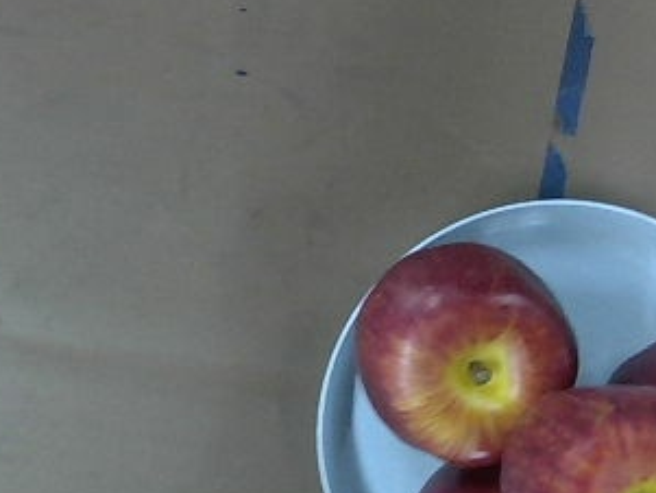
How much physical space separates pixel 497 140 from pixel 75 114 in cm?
16.5

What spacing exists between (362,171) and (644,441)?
0.162m

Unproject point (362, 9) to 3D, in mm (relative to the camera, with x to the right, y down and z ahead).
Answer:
(13, -91, 392)

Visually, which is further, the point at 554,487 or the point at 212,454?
the point at 212,454

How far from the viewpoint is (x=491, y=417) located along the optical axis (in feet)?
1.106

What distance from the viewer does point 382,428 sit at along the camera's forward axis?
40.0cm

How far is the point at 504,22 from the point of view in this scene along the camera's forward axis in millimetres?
393

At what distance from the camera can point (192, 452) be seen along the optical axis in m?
0.411

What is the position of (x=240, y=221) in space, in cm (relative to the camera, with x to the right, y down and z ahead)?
(-3.5, -1.0, 40.0)

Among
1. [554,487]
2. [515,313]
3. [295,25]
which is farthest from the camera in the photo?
[295,25]

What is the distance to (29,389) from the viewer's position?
0.407m

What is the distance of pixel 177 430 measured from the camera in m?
0.410

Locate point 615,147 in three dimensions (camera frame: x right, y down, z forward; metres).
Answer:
(0.113, -0.039, 0.398)

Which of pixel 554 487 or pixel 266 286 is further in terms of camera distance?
pixel 266 286

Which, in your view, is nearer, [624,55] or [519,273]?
[519,273]

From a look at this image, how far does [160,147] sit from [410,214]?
10.2 cm

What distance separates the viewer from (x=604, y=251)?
1.296 feet

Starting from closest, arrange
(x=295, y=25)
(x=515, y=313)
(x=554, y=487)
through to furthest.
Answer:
(x=554, y=487), (x=515, y=313), (x=295, y=25)

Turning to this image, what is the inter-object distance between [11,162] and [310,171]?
11.7 cm

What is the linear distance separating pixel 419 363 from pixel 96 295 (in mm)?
142

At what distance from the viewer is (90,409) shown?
1.341 ft

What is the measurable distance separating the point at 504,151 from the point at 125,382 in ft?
0.582

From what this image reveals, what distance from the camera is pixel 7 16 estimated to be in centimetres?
39.0
